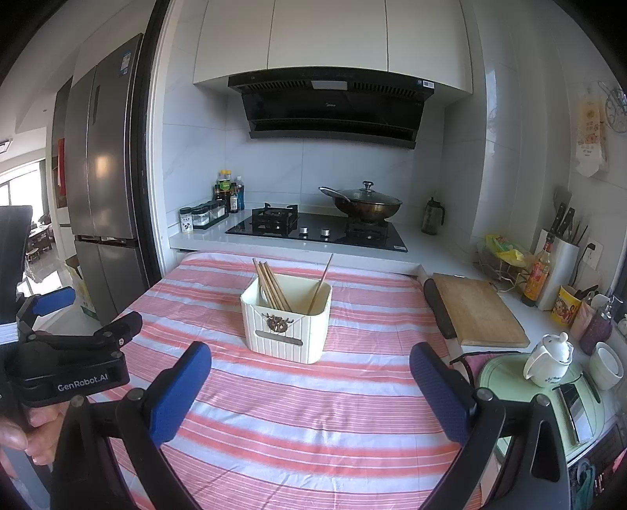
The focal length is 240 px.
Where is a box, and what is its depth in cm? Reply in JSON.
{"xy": [294, 335], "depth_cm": 43.3}
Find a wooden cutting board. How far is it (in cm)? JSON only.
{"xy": [482, 321], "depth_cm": 46.2}
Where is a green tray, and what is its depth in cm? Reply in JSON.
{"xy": [501, 374], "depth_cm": 31.8}
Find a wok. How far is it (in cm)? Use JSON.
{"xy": [364, 204], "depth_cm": 93.0}
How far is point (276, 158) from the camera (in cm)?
127.1
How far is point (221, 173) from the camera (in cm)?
125.1
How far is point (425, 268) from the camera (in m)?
0.760
